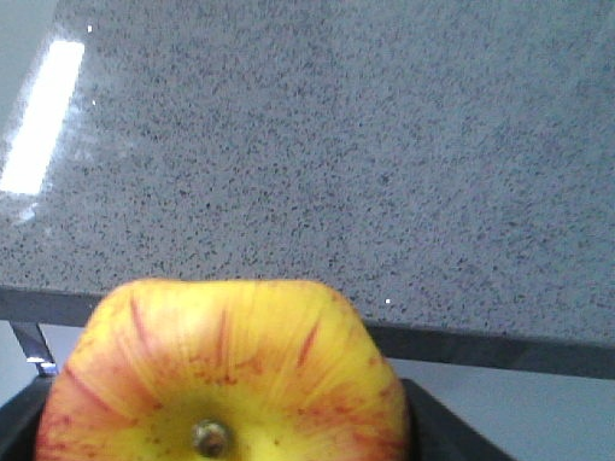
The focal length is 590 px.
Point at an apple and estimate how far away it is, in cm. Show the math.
Position in the image: (222, 437)
Edge pixels: (39, 429), (408, 429)
Size in pixels = 408 - 39 = 369 px
Physical size: about 5.8 cm
Depth = focal length * physical size / size in pixels = 590 * 5.8 / 369 = 9.3 cm
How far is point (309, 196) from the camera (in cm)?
38.8
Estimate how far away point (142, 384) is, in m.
0.092
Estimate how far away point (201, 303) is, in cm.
9.6
